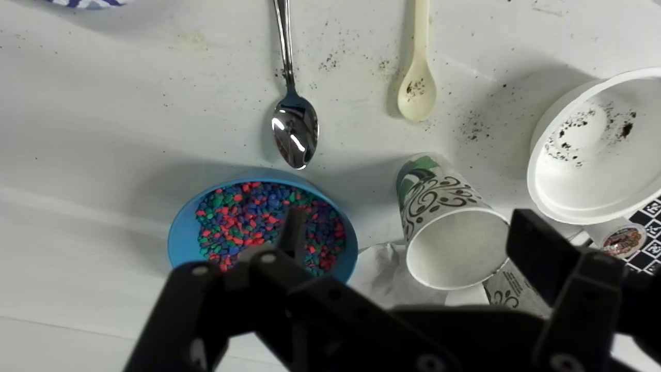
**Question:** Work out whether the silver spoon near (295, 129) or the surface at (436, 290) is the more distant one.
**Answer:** It would be the surface at (436, 290).

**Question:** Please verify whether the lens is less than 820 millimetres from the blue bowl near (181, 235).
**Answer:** yes

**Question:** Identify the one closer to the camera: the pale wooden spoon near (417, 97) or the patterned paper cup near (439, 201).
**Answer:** The patterned paper cup, I think.

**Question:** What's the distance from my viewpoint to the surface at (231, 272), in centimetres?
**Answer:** 11.7 centimetres, roughly.

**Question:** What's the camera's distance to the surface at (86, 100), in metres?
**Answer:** I'd say 0.329 metres.

